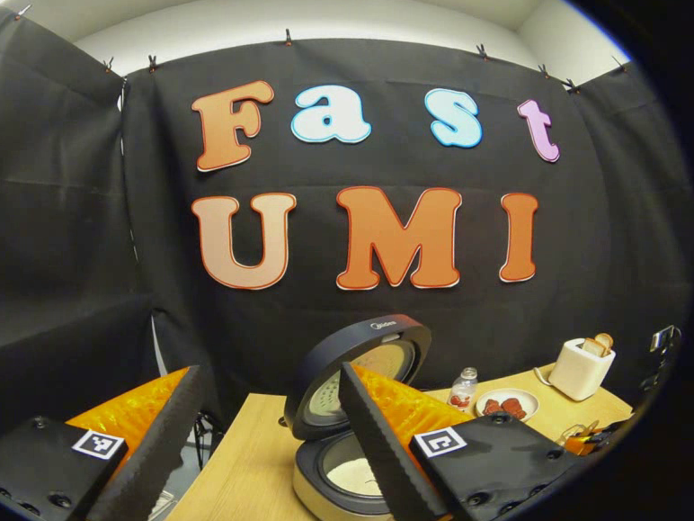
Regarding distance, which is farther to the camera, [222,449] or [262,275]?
[262,275]

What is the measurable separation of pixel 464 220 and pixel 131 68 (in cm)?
134.1

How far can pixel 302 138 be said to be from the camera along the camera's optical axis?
0.735 meters

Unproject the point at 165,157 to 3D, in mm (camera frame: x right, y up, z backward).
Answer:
(-554, 374, -720)

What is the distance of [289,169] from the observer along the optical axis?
73.7 cm

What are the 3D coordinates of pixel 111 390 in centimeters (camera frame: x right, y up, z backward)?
(-60.0, -43.4, -51.3)

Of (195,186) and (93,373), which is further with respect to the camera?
(195,186)

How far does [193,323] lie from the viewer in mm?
820

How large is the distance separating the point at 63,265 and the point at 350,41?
116.6cm

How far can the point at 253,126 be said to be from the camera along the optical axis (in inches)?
28.24

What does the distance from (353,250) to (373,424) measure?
67.2 centimetres

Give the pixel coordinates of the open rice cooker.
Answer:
(349,478)

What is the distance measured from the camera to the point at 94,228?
1.798 ft

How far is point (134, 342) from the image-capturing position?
65.1cm

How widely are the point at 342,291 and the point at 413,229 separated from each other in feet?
0.885

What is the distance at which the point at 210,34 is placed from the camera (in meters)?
0.674

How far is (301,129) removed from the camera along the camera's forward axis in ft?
2.399
